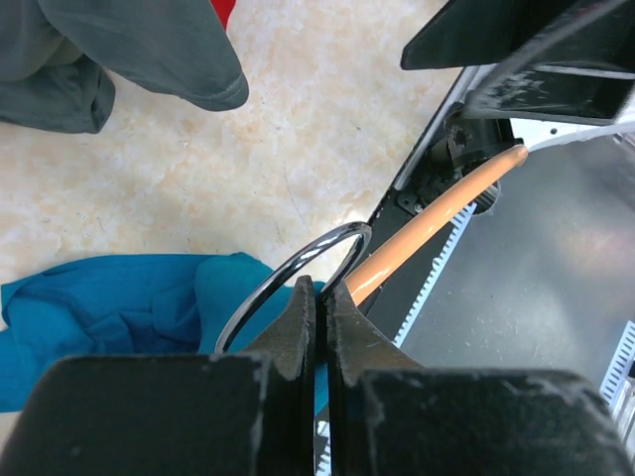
Question: Guess how far pixel 329,63 is from the lens.
Answer: It's about 22.6 in away.

Question: depth of pixel 125,203
Answer: About 19.3 in from the camera.

Question: Of the two, pixel 615,20 and pixel 227,136, which one is farther back?
Answer: That would be pixel 227,136.

Question: Range to pixel 44,239?
Answer: Pixel 44,239 sits about 18.3 in away.

Question: Estimate how far from the lens pixel 279,263 is.
Answer: Maybe 20.8 in.

Question: What's the depth to pixel 119,239?
Answer: The camera is 19.1 in from pixel 119,239.

Question: Find the real distance, not the image one, between pixel 119,239 and pixel 329,63.
Answer: About 15.1 in.

Question: dist pixel 227,136 to pixel 44,239?
Answer: The distance is about 10.2 in.

